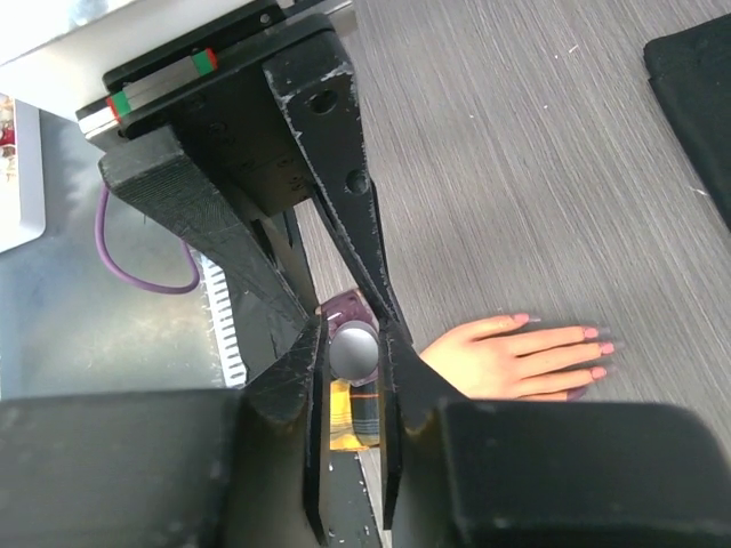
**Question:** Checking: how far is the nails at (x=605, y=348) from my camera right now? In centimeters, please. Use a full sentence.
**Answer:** The z-distance from the camera to the nails at (x=605, y=348) is 37.5 centimeters.

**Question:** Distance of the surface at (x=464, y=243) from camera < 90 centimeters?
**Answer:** yes

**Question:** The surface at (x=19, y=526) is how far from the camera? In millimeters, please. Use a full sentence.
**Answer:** From where the picture was taken, the surface at (x=19, y=526) is about 29 millimeters away.

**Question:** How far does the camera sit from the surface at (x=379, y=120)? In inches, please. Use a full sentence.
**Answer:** Relative to the camera, the surface at (x=379, y=120) sits at a depth of 19.5 inches.

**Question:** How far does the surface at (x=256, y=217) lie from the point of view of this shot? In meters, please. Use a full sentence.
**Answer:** From the lens, the surface at (x=256, y=217) is about 0.166 meters away.

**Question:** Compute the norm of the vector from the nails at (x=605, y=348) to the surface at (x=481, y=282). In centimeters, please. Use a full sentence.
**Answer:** The real-world distance between the nails at (x=605, y=348) and the surface at (x=481, y=282) is approximately 12.1 centimeters.

